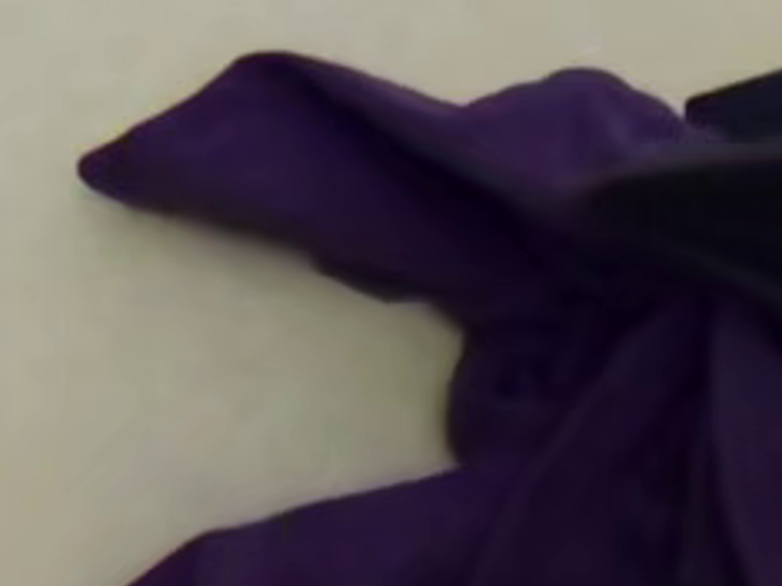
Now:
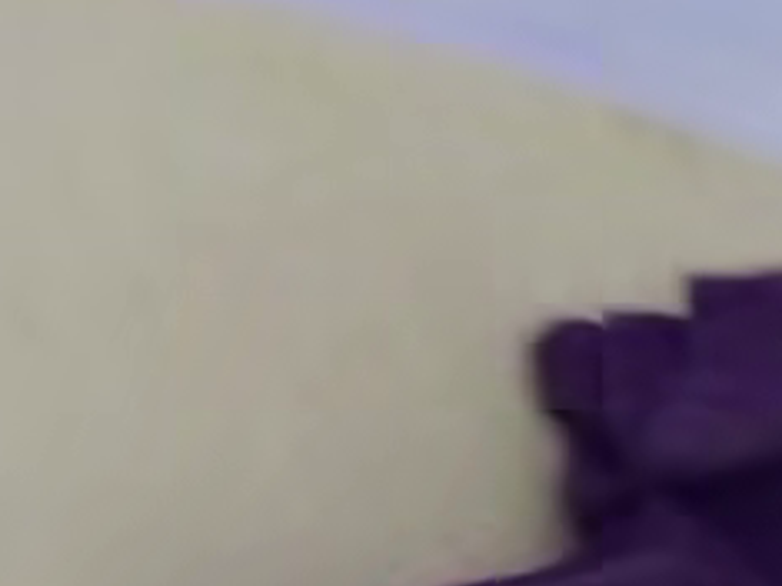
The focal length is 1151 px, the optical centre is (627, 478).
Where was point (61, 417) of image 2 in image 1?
out of view
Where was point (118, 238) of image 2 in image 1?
out of view
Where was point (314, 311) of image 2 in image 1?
out of view
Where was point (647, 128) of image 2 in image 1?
out of view
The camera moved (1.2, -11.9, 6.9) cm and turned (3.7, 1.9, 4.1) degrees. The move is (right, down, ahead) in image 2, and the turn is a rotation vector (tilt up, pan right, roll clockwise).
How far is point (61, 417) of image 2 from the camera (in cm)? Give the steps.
In image 1: out of view, so can't triangulate
Depth by eye ≈ 27.6 cm
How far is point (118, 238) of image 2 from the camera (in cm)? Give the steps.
In image 1: out of view, so can't triangulate
Depth by eye ≈ 30.8 cm
